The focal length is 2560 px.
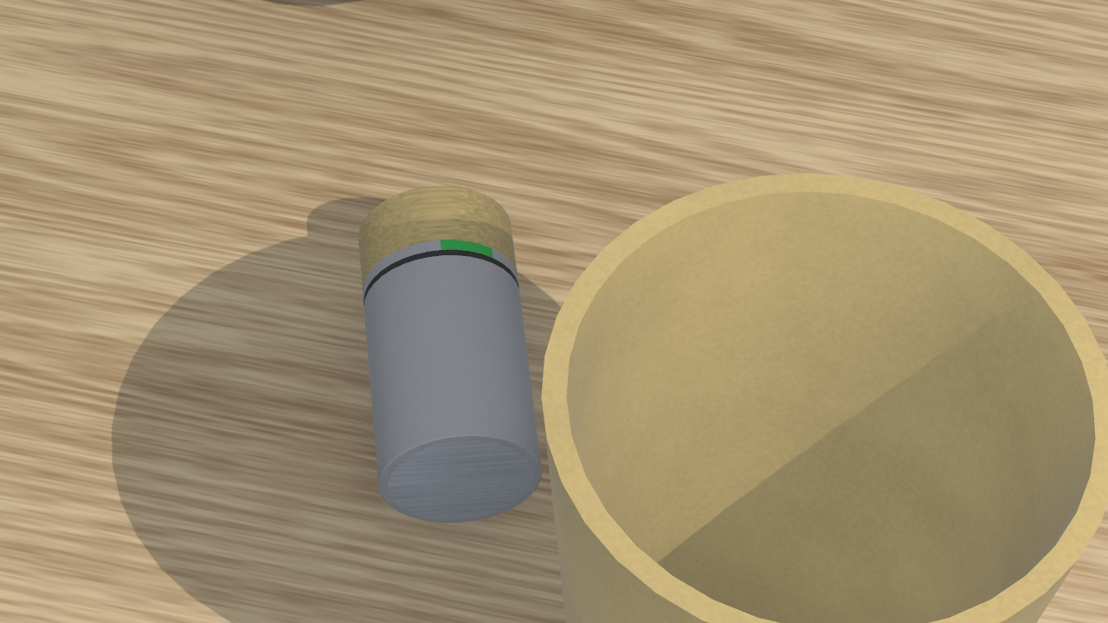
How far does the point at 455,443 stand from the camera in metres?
0.396

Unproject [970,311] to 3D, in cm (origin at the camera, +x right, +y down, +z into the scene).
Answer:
(5.4, 0.0, 33.0)

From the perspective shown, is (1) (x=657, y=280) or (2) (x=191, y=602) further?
(2) (x=191, y=602)

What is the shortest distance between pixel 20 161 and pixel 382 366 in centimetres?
8.9

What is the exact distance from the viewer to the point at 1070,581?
414mm

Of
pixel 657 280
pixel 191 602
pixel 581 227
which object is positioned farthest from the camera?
pixel 581 227

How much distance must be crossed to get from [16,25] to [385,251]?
0.330 ft

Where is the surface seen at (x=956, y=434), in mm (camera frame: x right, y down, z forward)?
(54, 17, 344)

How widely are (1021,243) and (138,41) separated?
16.6 centimetres

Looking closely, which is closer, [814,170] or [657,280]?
[657,280]

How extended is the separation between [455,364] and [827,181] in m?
0.094

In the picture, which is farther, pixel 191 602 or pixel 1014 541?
pixel 191 602

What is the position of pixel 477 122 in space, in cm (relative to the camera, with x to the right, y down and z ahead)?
(-1.4, -3.4, 46.5)

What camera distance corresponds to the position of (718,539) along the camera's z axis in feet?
1.243

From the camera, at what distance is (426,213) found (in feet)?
1.377

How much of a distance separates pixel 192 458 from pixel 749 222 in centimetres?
13.0

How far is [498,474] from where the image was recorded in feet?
1.326

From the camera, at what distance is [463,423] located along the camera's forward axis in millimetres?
396

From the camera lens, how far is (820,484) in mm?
368

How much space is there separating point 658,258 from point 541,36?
16.1 centimetres

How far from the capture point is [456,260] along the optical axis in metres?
0.414

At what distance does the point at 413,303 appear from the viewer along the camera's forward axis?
41.0 centimetres

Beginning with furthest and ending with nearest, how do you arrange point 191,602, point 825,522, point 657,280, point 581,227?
point 581,227
point 191,602
point 825,522
point 657,280
